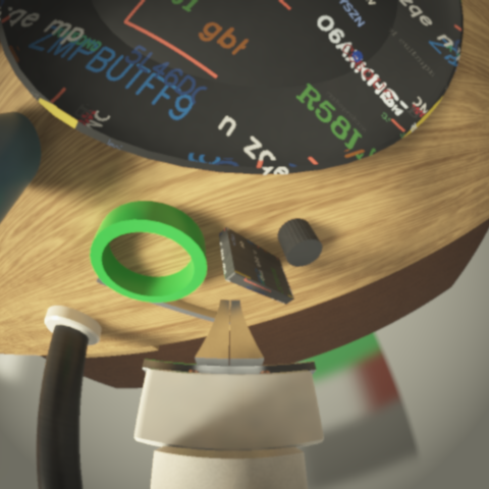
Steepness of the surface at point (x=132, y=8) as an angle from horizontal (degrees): 0
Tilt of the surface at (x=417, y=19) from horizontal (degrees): 31
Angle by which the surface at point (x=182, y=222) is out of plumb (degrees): 0
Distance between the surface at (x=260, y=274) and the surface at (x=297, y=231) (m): 0.045
